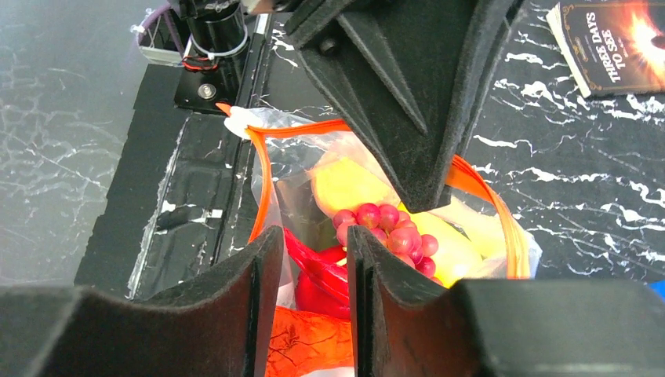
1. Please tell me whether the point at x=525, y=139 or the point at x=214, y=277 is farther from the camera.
point at x=525, y=139
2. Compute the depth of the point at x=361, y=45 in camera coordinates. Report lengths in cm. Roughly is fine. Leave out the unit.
11
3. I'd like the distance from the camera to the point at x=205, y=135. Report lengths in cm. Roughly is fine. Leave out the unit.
37
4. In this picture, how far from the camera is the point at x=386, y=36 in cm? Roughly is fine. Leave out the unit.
11
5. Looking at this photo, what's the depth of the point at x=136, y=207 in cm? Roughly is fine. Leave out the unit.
34
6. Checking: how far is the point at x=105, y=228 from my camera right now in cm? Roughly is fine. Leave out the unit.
33
